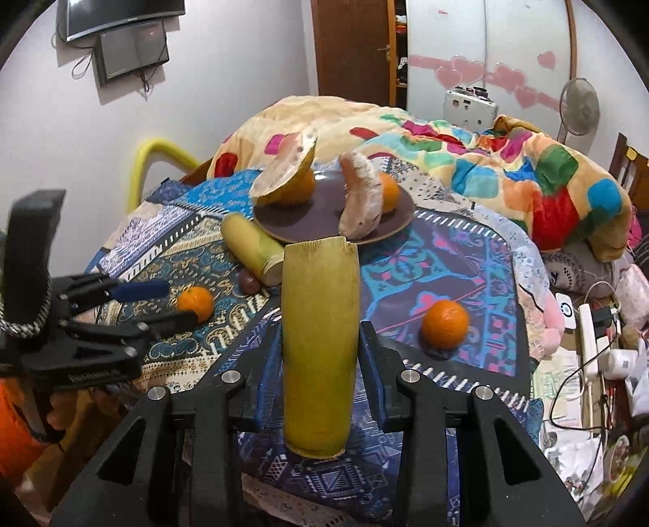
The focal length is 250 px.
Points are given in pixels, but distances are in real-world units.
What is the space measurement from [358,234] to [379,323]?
91 millimetres

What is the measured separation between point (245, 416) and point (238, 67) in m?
2.026

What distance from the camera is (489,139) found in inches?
29.63

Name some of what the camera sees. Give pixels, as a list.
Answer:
- power strip [588,336]

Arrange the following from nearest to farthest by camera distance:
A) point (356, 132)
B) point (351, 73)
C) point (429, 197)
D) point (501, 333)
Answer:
point (501, 333)
point (429, 197)
point (356, 132)
point (351, 73)

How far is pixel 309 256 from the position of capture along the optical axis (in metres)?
0.104

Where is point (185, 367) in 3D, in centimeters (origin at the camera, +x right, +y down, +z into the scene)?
(-10.1, 7.6, 16.4)

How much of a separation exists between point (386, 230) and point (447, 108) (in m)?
1.602

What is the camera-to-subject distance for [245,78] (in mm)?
1425

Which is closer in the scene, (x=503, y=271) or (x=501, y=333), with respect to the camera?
(x=501, y=333)

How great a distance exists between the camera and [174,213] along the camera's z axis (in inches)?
13.88

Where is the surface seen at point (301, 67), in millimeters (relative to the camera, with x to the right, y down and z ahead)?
(-163, -2094, 1989)

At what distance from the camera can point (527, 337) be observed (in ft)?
0.547

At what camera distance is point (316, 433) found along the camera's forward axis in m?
0.101

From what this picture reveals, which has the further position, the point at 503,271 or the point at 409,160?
the point at 409,160

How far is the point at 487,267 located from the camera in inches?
8.67

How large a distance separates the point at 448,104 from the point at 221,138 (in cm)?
154.4

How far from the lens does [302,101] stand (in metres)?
0.742
